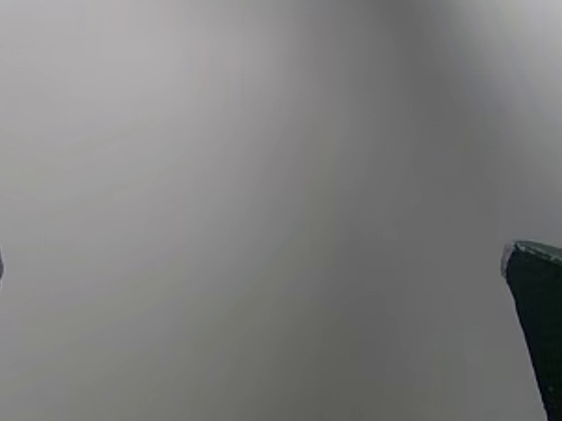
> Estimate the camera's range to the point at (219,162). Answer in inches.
Maybe 8.5 in.
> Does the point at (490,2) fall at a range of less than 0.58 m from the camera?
yes
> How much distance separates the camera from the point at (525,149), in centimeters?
It's about 25.9 cm away.
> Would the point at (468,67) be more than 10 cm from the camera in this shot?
yes
